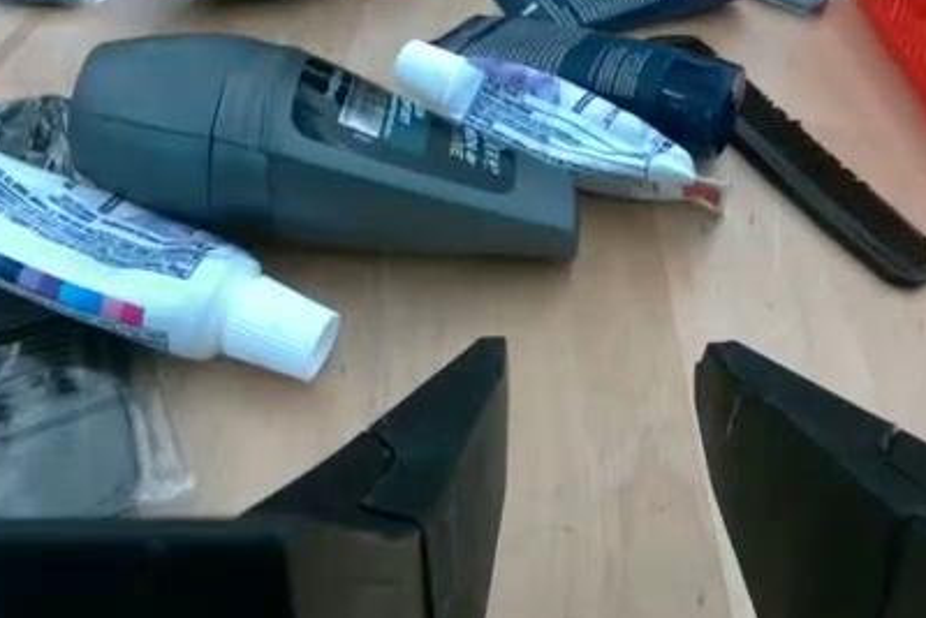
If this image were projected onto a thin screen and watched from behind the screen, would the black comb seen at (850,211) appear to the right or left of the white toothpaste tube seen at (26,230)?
left

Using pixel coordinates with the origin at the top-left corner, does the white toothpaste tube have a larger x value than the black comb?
no

